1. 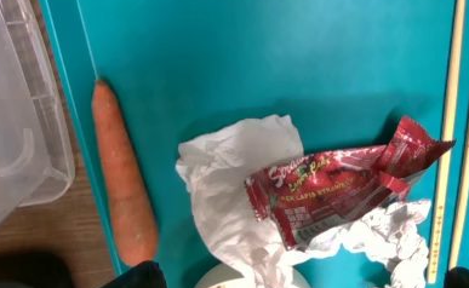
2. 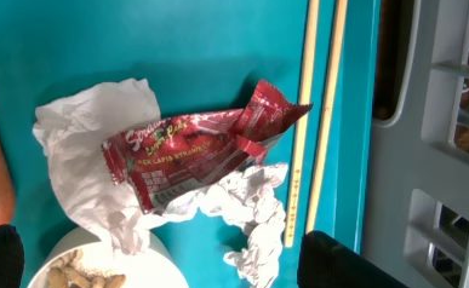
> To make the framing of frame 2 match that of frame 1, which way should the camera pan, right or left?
left
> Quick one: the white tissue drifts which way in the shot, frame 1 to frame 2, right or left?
left
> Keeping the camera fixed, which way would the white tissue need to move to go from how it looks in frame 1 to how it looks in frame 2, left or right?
left
